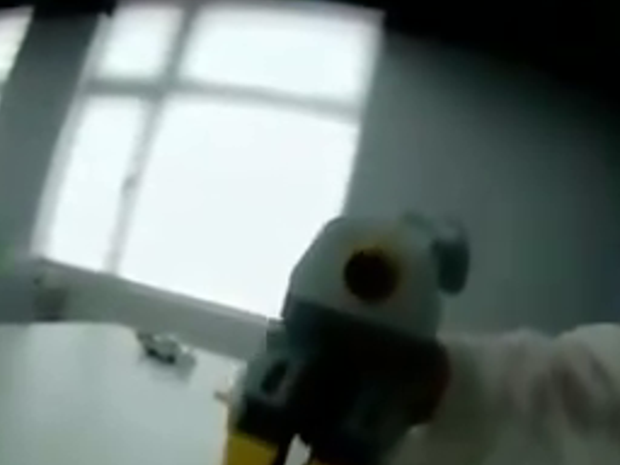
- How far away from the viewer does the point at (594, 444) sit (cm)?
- About 29.2 cm from the camera.
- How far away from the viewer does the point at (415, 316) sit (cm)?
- About 23.7 cm from the camera.
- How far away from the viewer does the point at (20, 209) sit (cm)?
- About 277.1 cm from the camera.
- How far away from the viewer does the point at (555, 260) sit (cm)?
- About 236.7 cm from the camera.
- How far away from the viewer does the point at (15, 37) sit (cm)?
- About 303.5 cm from the camera.
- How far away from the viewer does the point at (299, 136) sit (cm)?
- About 264.7 cm from the camera.
